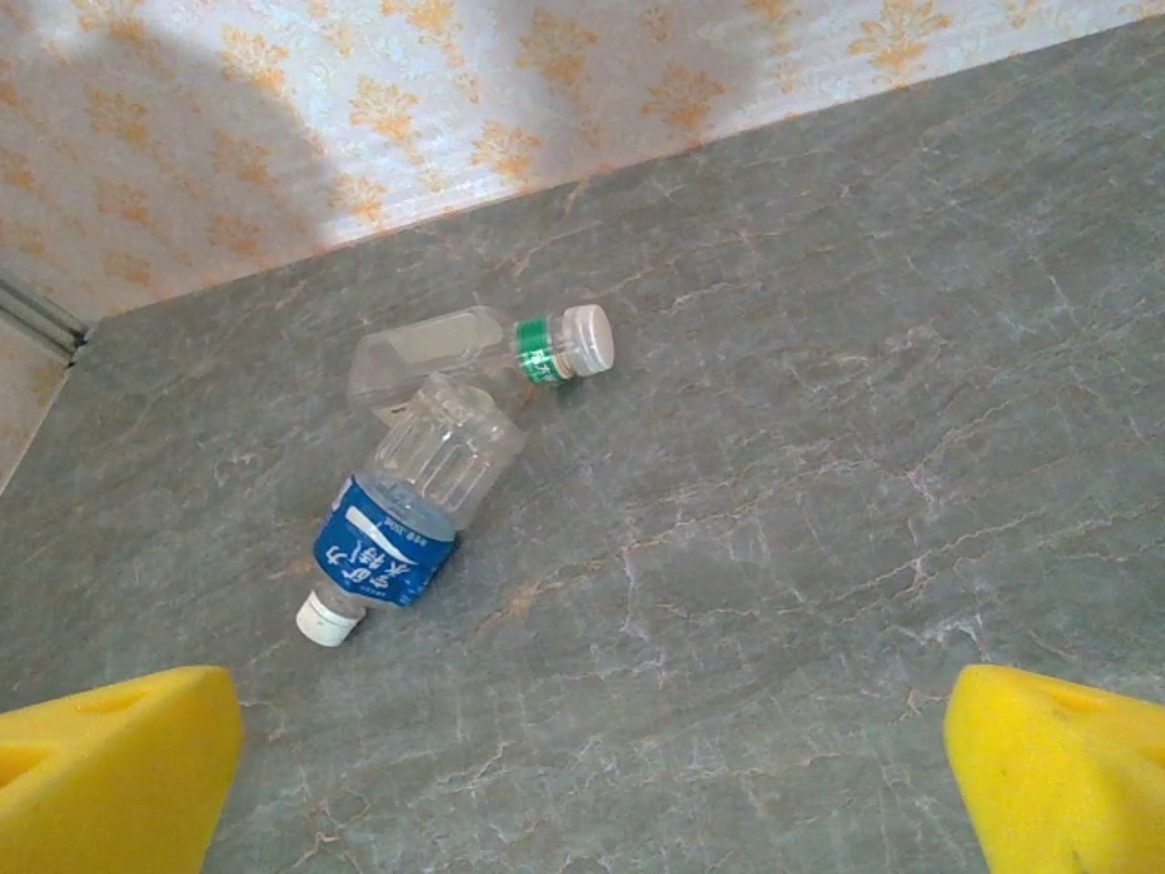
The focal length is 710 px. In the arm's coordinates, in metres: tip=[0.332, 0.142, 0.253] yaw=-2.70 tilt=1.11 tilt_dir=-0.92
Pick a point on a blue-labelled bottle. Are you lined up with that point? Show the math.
Blue-labelled bottle: at (412, 510)
Where the gripper would land if lowered straight down: (828, 851)
Error right in the picture ≈ -0.176 m
Error up in the picture ≈ 0.156 m
Picture right, in the arm's axes = (cos(yaw), sin(yaw)) = (cos(-2.70), sin(-2.70)) = (-0.904, -0.427)
Picture up, in the arm's axes = (-sin(yaw), cos(yaw)) = (0.427, -0.904)
Move = error right × picture right + error up × picture up = -0.176 × (-0.904, -0.427) + 0.156 × (0.427, -0.904) = (0.226, -0.066) m
New position = tip + move = (0.332, 0.142) + (0.226, -0.066) = (0.558, 0.076) m
Distance to move = √(0.226² + (-0.066)²) = 0.235 m
Lined up (within 0.02 m)? 0.235 ≥ 0.02, so no
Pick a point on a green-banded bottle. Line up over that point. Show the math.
Green-banded bottle: at (476, 352)
Where the gripper would land if lowered straight down: (828, 851)
Error right in the picture ≈ -0.147 m
Error up in the picture ≈ 0.254 m
Picture right, in the arm's axes = (cos(yaw), sin(yaw)) = (cos(-2.70), sin(-2.70)) = (-0.904, -0.427)
Picture up, in the arm's axes = (-sin(yaw), cos(yaw)) = (0.427, -0.904)
Move = error right × picture right + error up × picture up = -0.147 × (-0.904, -0.427) + 0.254 × (0.427, -0.904) = (0.241, -0.167) m
New position = tip + move = (0.332, 0.142) + (0.241, -0.167) = (0.573, -0.025) m
Distance to move = √(0.241² + (-0.167)²) = 0.293 m
Lined up to begin with (within 0.02 m)? 0.293 ≥ 0.02, so no
